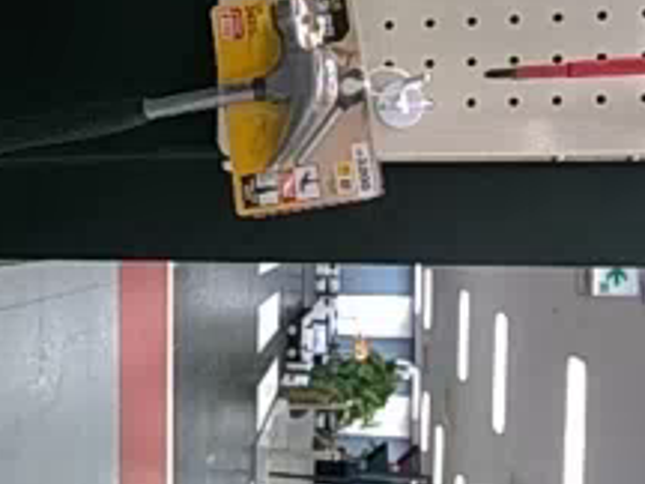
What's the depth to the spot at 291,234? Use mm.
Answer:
The spot at 291,234 sits about 526 mm away.
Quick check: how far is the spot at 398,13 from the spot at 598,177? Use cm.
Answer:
I'd say 19.3 cm.
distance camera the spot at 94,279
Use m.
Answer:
The depth is 2.643 m.
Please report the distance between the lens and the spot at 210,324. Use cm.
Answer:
374.4 cm or so.
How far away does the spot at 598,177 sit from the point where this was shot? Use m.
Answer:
It's about 0.512 m away.
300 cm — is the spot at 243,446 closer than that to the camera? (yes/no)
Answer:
no
